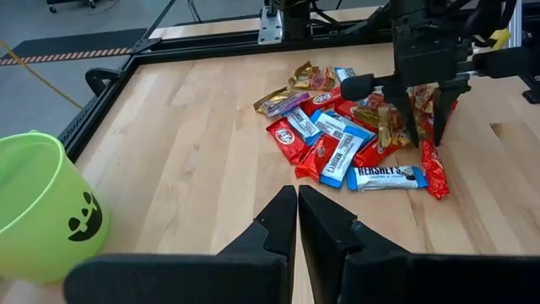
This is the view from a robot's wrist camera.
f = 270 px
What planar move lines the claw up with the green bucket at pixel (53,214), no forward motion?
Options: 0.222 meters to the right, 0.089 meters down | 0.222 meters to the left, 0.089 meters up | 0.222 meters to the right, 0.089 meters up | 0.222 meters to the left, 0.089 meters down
0.222 meters to the left, 0.089 meters down

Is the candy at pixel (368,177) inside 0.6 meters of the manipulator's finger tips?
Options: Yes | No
Yes

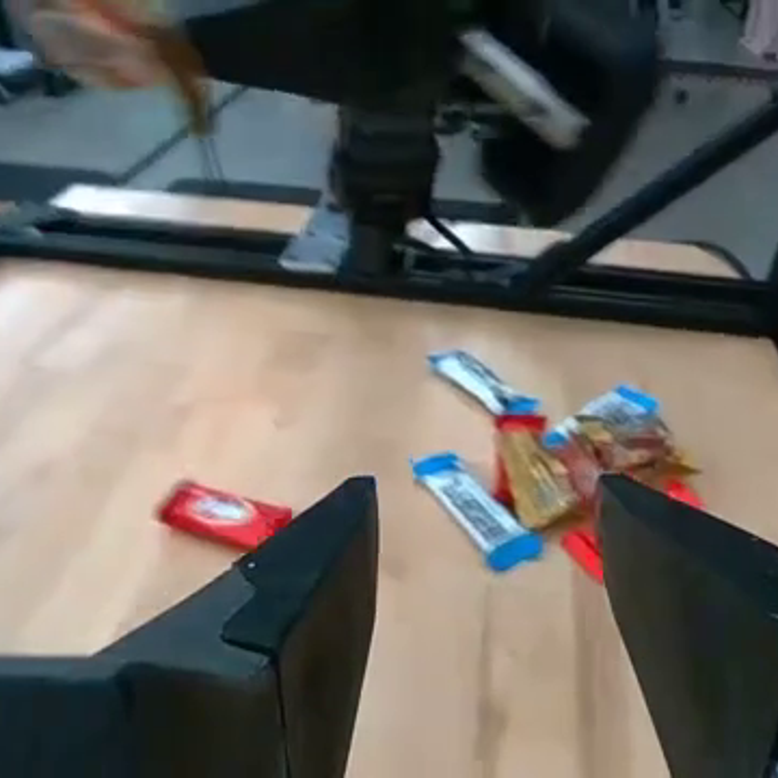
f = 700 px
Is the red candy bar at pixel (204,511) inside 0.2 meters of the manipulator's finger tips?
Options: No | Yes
No

